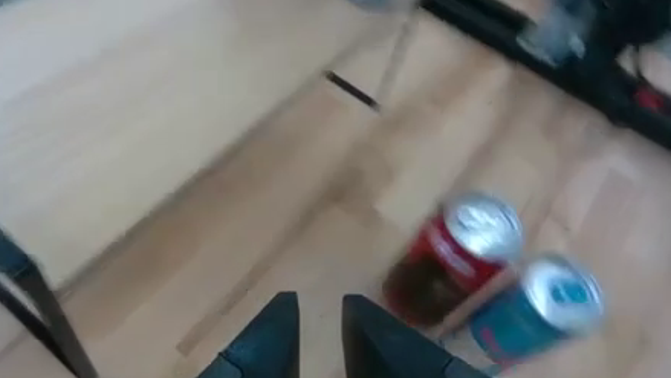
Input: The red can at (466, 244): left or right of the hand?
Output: right
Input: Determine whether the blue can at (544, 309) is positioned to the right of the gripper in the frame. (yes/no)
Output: yes
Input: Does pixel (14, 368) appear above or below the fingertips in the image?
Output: below
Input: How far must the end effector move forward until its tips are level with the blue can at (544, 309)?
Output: 162 mm
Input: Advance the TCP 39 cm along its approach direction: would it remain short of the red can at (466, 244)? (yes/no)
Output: no
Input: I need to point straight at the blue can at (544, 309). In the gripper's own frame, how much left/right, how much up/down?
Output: right: 149 mm; down: 90 mm
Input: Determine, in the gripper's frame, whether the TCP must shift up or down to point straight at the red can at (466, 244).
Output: down
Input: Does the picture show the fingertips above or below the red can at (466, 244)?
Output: below
